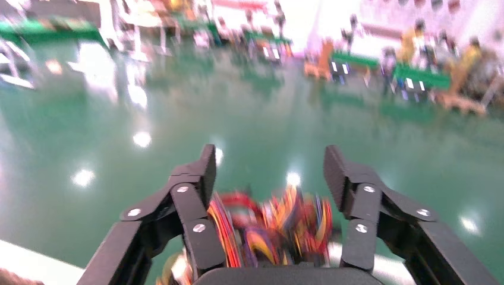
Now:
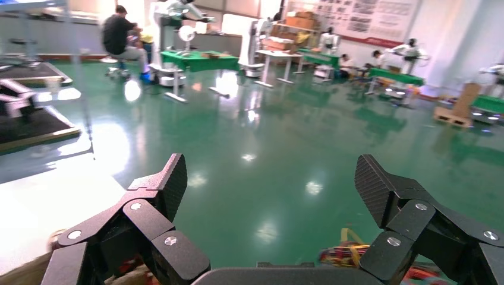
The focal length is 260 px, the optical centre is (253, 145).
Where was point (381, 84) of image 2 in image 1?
[258, 47]
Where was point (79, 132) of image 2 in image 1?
out of view
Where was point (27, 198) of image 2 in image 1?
out of view
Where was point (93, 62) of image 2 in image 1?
out of view
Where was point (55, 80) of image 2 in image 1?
out of view
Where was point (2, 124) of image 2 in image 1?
out of view
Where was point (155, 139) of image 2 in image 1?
[0, 139]
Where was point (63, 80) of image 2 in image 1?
out of view
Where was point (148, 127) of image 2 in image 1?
out of view
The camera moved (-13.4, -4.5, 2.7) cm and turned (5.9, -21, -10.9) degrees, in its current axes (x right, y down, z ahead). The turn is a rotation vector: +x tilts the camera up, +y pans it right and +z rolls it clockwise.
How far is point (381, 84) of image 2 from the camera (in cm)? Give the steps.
In image 1: (258, 47)
Lens distortion: small
Without the rotation = (258, 47) rotated by (-5.9, 21, 10.9) degrees = (374, 82)
Disparity in x = 374 − 381 = -7 px, too small to triangulate
Depth by eye ≈ 565.3 cm
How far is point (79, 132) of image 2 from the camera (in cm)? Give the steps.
In image 1: out of view, so can't triangulate
Depth by eye ≈ 173.2 cm
